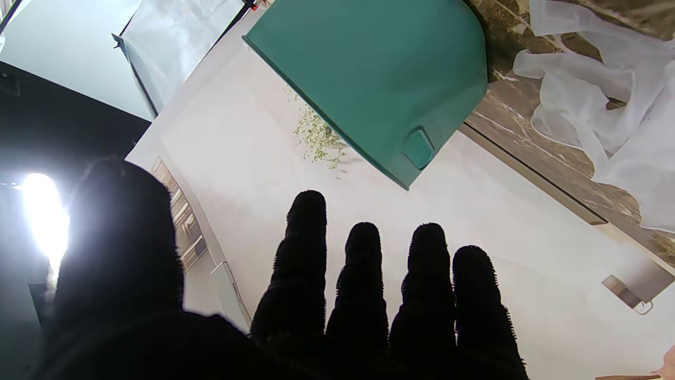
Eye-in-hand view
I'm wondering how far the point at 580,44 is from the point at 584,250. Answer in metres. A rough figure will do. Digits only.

0.39

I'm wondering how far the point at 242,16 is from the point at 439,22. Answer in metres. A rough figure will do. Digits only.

1.12

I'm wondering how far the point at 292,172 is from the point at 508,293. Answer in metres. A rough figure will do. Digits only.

0.53

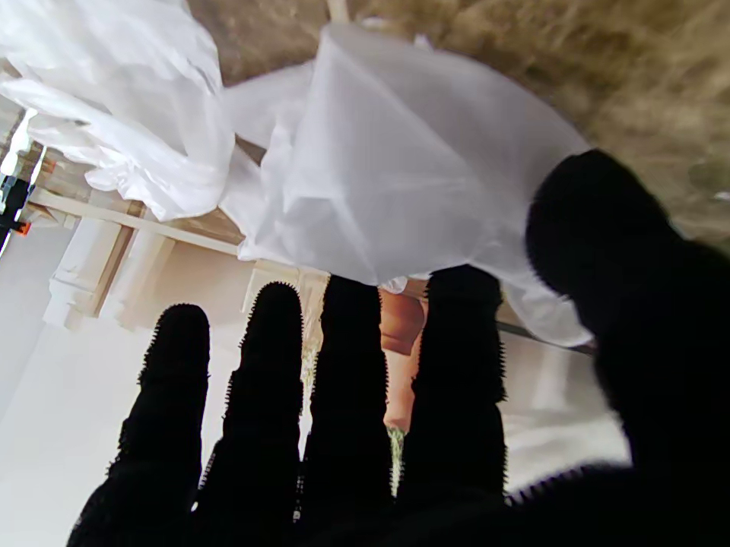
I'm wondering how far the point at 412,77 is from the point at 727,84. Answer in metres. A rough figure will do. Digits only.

0.05

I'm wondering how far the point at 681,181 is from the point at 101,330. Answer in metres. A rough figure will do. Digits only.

0.70

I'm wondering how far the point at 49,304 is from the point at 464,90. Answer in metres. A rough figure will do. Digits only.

0.76

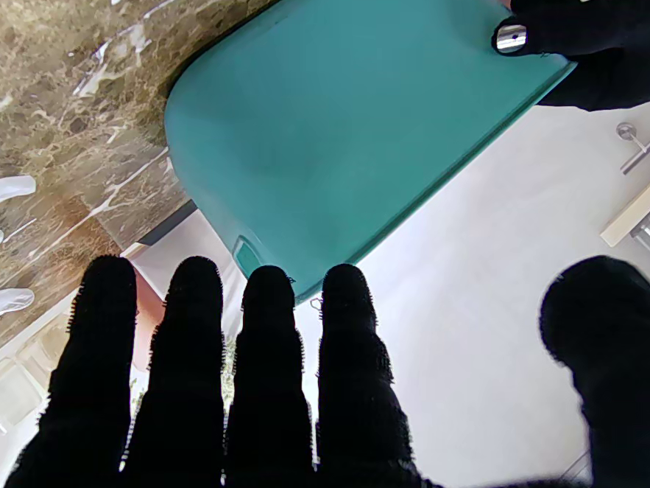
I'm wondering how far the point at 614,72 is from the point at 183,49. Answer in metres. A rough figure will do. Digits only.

0.24

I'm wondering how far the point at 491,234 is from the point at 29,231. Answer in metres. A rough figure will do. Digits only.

0.60

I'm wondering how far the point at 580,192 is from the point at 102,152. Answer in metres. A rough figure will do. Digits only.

0.69

